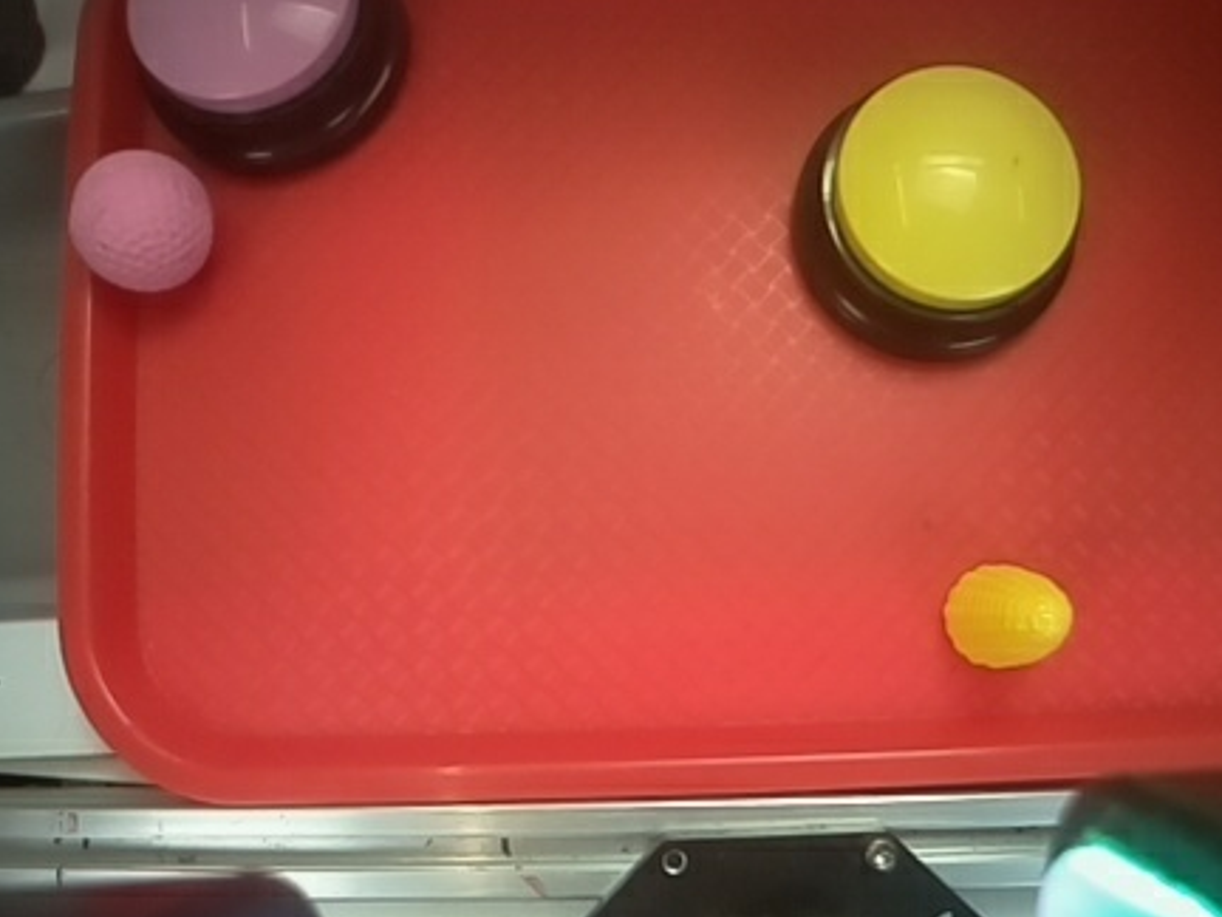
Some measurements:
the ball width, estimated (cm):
4.1
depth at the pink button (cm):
26.3
